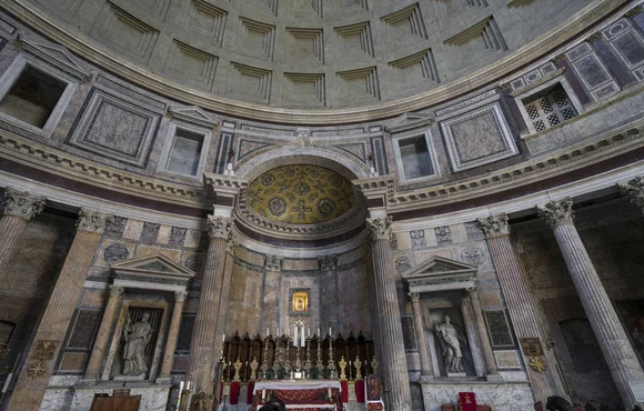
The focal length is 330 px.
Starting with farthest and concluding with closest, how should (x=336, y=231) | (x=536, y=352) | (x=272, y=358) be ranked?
(x=336, y=231) → (x=272, y=358) → (x=536, y=352)

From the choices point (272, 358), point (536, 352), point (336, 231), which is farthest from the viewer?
point (336, 231)

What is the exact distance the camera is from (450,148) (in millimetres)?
14486

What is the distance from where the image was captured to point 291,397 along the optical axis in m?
8.35

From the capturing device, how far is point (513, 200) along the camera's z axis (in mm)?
12296

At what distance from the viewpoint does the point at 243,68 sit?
1811 centimetres

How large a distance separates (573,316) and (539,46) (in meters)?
11.0

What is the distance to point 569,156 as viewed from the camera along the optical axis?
1148 centimetres

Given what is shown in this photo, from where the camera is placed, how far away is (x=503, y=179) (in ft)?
41.2

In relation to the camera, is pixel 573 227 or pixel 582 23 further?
pixel 582 23

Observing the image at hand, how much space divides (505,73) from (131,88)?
1668 cm

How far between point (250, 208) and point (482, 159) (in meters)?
10.4

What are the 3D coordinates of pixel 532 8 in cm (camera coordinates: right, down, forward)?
(988, -926, 1532)

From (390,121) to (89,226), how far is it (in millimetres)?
13538

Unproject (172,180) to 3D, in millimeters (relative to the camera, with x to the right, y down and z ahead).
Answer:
(-6242, -1046, 13511)

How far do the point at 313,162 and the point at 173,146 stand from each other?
6.52 metres

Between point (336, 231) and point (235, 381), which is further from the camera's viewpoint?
point (336, 231)

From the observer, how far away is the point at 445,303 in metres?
12.0

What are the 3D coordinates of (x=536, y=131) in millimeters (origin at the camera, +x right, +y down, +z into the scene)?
(8648, -2978, 13178)

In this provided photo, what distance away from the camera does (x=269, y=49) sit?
1895 cm

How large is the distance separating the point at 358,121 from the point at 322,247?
6654 millimetres

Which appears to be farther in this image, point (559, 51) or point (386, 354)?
point (559, 51)

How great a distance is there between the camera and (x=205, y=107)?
15913 millimetres
